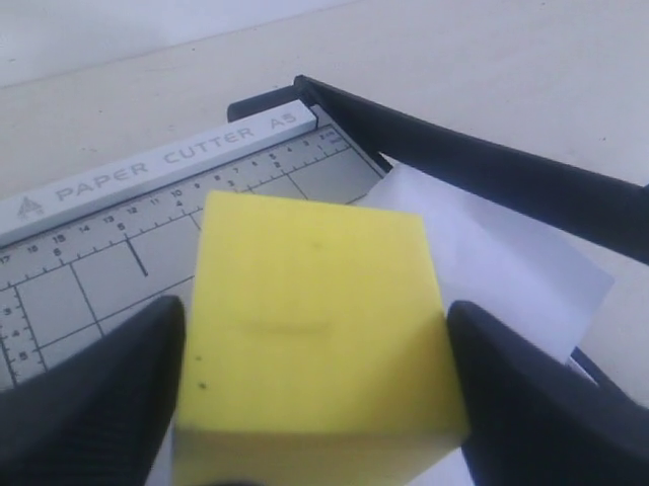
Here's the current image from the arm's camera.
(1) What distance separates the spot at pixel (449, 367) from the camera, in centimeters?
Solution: 10.7 cm
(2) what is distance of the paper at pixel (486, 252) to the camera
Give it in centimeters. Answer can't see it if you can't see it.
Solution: 20.3 cm
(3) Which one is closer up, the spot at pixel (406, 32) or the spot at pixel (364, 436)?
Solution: the spot at pixel (364, 436)
